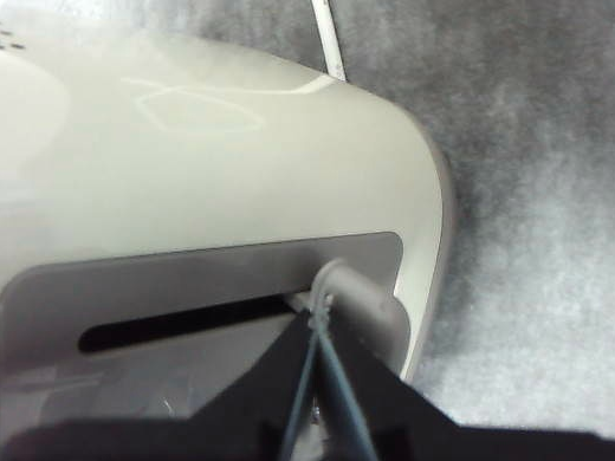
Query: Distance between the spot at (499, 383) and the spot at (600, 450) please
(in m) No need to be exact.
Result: 0.14
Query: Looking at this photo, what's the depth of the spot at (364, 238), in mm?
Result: 146
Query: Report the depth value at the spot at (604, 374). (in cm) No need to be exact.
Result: 16
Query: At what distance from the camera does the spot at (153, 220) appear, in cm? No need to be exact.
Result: 11
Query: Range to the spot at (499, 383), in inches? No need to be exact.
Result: 7
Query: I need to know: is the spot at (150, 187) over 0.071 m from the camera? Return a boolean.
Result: True
